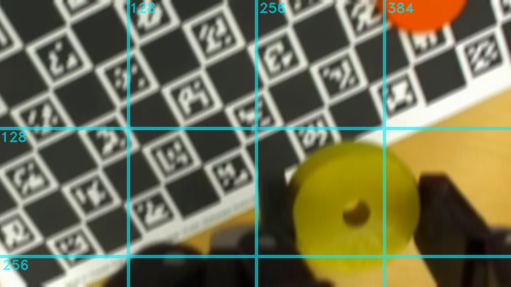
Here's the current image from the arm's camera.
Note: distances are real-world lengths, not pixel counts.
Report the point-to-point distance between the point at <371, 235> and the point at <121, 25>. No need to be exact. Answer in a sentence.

It comes to 0.14m.

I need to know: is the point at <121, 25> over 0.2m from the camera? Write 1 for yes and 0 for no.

1

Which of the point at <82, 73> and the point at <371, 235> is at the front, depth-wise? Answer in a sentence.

That would be the point at <371, 235>.

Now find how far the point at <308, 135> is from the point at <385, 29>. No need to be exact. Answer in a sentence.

I get 0.06m.

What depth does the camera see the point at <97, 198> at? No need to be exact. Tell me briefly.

Roughly 0.27m from the viewpoint.

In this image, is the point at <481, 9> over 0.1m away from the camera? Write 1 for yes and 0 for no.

1

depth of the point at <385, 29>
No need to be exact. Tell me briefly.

Maybe 0.26m.

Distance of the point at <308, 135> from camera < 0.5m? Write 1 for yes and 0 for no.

1

